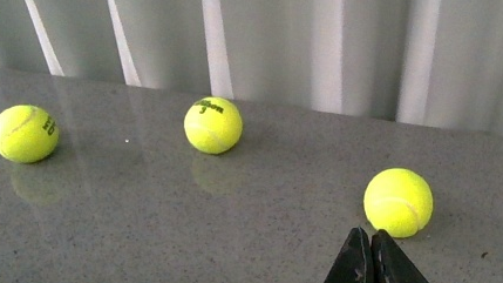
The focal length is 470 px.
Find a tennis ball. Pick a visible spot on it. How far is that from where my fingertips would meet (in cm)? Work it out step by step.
Where the fingertips would meet: pixel (357, 242), depth ≈ 10.0 cm
Tennis ball: pixel (396, 196), depth ≈ 43.9 cm
Forward = object depth − fingertip depth = 43.9 − 10.0 = 33.9 cm
Right of the fingertips ≈ 6.4 cm
Down from the fingertips ≈ 3.3 cm
Distance = √(forward² + right² + down²) = √(33.9² + 6.4² + 3.3²) = 34.7 cm
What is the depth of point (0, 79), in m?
0.737
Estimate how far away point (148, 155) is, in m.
0.579
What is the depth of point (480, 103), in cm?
64.3
